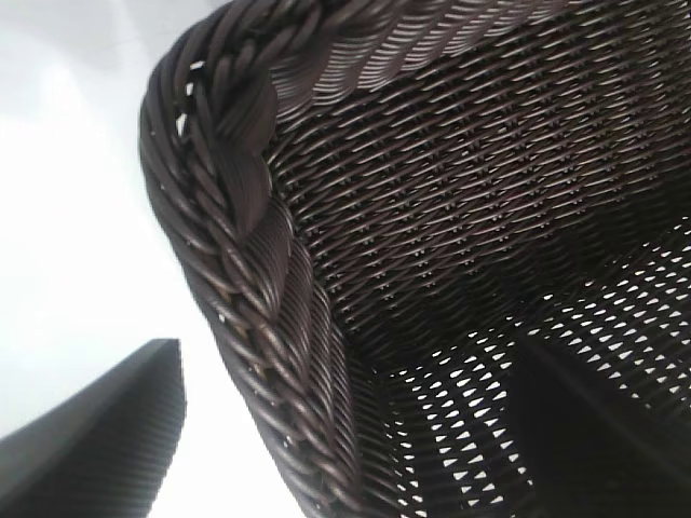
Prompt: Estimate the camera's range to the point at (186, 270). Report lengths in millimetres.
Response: About 128 mm

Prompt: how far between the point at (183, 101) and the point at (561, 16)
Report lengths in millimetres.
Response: About 187 mm

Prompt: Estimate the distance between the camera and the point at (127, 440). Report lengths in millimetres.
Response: About 88 mm

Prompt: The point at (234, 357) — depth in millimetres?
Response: About 134 mm

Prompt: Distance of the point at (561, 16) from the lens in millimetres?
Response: About 241 mm

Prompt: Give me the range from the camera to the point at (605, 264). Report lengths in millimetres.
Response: About 269 mm

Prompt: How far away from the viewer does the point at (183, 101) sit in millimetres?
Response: About 122 mm

